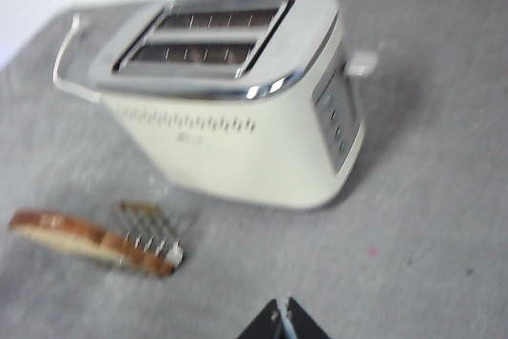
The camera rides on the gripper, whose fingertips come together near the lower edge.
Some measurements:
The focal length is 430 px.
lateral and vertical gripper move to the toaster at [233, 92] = left 4.0 cm; up 4.8 cm
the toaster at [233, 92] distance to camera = 34.7 cm
